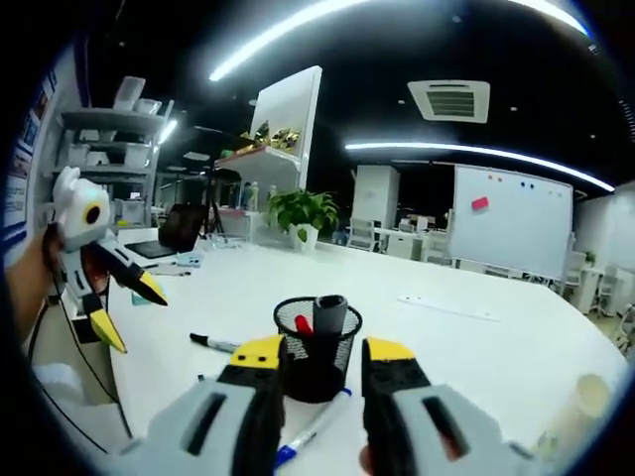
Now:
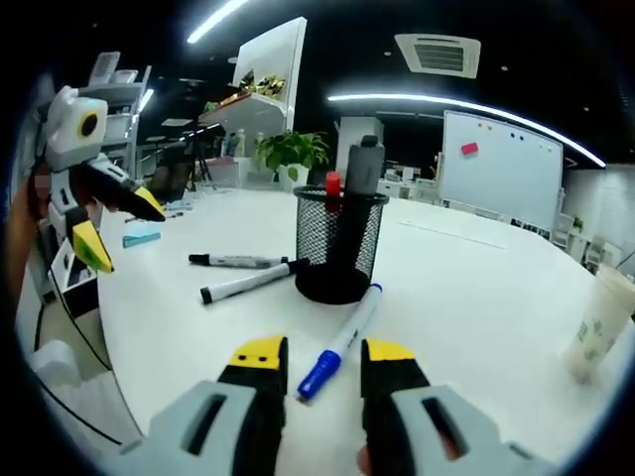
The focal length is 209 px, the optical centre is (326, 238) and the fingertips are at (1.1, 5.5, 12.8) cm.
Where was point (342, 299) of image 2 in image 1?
[317, 397]
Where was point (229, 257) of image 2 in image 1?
[225, 343]
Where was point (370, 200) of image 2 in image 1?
[338, 338]
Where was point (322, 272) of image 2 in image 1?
[305, 367]
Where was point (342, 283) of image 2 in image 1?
[320, 379]
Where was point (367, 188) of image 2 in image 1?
[333, 328]
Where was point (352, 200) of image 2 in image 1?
[321, 337]
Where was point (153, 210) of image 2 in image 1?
[156, 296]
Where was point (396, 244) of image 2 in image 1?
[395, 325]
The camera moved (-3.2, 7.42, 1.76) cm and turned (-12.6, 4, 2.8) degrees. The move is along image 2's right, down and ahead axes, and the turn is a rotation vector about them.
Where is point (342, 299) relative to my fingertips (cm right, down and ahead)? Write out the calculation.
Same point in image 1: (317, 397)
Lens distortion: too large to triangulate
Estimated depth ≈ 18.4 cm
Right of the camera ≈ 1.5 cm
Down from the camera ≈ 5.6 cm
From the fingertips = (right, down, depth) − fingertips = (1.5, 5.6, 18.4) − (1.1, 5.5, 12.8) = (0.4, 0.1, 5.6) cm
Between the fingers? no
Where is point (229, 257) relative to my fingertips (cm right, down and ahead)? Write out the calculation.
Same point in image 1: (225, 343)
Lens distortion: too large to triangulate
Estimated depth ≈ 23.1 cm
Right of the camera ≈ -11.6 cm
Down from the camera ≈ 2.3 cm
From the fingertips = (right, down, depth) − fingertips = (-11.6, 2.3, 23.1) − (1.1, 5.5, 12.8) = (-12.7, -3.2, 10.3) cm
Between the fingers? no
